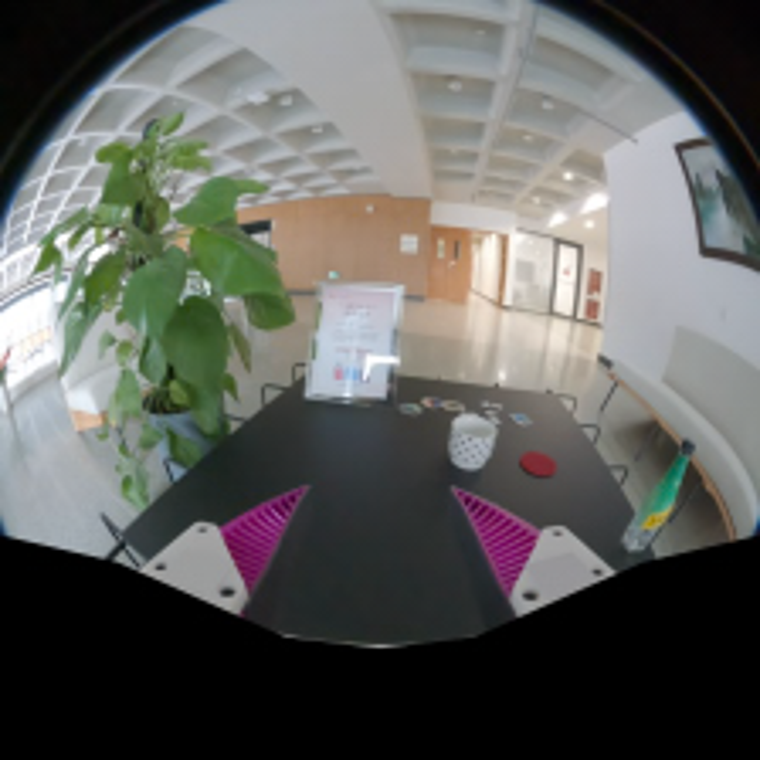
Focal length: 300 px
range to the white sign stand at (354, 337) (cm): 79.9
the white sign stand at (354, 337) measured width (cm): 21.6
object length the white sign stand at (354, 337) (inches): 12.6
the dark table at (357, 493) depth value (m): 0.478
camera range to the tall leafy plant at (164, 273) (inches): 16.6
